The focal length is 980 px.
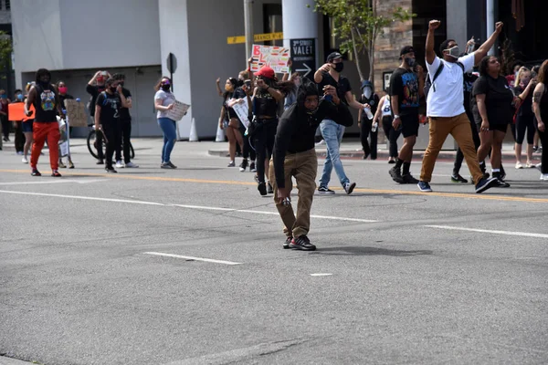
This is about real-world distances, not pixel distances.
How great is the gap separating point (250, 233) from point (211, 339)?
433 cm

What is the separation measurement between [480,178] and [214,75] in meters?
22.0

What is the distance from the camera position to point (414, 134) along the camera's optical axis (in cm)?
1410

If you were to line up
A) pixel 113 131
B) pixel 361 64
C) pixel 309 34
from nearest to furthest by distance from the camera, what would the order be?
pixel 113 131 < pixel 309 34 < pixel 361 64

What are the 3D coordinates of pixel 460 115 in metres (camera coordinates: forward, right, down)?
(12.64, 2.41, -0.87)

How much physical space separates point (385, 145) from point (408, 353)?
65.0ft

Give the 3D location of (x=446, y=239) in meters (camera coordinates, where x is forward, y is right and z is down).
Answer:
(9.12, 1.61, 0.53)

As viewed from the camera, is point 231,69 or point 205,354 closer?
point 205,354

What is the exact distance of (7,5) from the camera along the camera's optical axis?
187ft

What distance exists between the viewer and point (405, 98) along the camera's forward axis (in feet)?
46.2

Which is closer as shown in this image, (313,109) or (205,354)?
(205,354)

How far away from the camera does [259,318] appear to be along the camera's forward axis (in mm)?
6250

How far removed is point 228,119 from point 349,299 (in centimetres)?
1286

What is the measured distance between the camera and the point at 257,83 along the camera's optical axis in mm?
11508

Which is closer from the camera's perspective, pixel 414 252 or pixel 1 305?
pixel 1 305

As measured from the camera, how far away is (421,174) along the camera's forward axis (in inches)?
519

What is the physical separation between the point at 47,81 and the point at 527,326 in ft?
42.4

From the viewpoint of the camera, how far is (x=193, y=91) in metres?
32.8

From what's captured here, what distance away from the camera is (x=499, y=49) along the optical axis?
2423 centimetres

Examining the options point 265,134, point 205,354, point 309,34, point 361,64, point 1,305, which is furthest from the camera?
point 361,64

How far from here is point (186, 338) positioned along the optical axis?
19.2 ft

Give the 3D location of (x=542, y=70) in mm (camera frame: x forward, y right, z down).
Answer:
(13750, 3767, -1572)

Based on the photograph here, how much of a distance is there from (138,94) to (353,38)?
14241 millimetres
